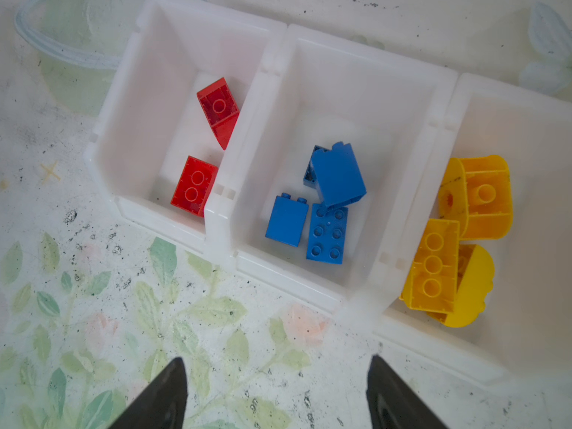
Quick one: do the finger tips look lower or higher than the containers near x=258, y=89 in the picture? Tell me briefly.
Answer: The finger tips are lower in the picture.
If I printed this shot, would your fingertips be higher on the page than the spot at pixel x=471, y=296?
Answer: No.
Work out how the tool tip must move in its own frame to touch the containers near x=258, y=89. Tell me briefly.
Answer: Should be 1.5 cm left, 8.9 cm up and 13.9 cm forward.
